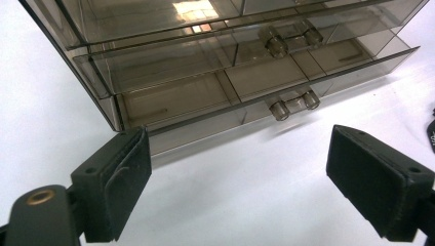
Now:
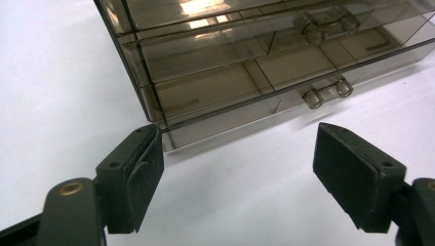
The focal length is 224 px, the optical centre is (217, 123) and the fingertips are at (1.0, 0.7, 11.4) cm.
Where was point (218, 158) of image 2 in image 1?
[185, 170]
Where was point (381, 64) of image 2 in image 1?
[350, 76]
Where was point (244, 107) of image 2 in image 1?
[213, 117]
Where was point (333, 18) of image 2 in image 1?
[298, 32]
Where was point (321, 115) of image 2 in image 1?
[291, 126]
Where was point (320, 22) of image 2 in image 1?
[284, 35]
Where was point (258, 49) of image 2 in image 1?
[224, 60]
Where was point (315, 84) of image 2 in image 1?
[283, 96]
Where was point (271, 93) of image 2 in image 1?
[240, 104]
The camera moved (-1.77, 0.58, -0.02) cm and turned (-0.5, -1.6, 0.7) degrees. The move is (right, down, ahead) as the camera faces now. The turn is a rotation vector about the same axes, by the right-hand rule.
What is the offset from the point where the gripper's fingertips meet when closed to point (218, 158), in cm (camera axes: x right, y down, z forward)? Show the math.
In image 1: (185, 170)
Lens distortion: small
With the camera's turn undone = (185, 170) rotated by (0.5, 1.6, -0.7) degrees = (192, 168)
Disparity in x = 192 - 218 = -26 px
Pixels from centre = 192 - 217 = -25 px
Depth = (focal length * move right - pixels from centre * move ahead) / disparity = (224 * (-1.77) - (-25) * (-0.02)) / (-26) = (-396.48 - 0.5) / (-26) = -396.98 / (-26) = 15.3 cm
Right of the camera = (x - centre x) * depth / focal length = (218 - 217) * 15.3 / 224 = 0.1 cm
Down from the camera = (y - centre y) * depth / focal length = (158 - 123) * 15.3 / 224 = 2.4 cm
From the fingertips = (right, down, depth) - fingertips = (0.1, 2.4, 15.3) - (1.0, 0.7, 11.4) = (-0.9, 1.7, 3.9) cm
Between the fingers? no
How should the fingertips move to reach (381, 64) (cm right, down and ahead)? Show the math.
In image 1: (350, 76)
Lens distortion: small
With the camera's turn undone = (350, 76) rotated by (0.5, 1.6, -0.7) degrees = (358, 71)
Disparity in x = 358 - 381 = -23 px
Pixels from centre = 358 - 217 = 141 px
Depth = (focal length * move right - pixels from centre * move ahead) / disparity = (224 * (-1.77) - 141 * (-0.02)) / (-23) = (-396.48 - (-2.82)) / (-23) = -393.66 / (-23) = 17.1 cm
Right of the camera: about 12.7 cm
Down from the camera: about -4.6 cm
From the fingertips = (right, down, depth) - fingertips = (12.7, -4.6, 17.1) - (1.0, 0.7, 11.4) = (11.7, -5.3, 5.7) cm
Between the fingers? no
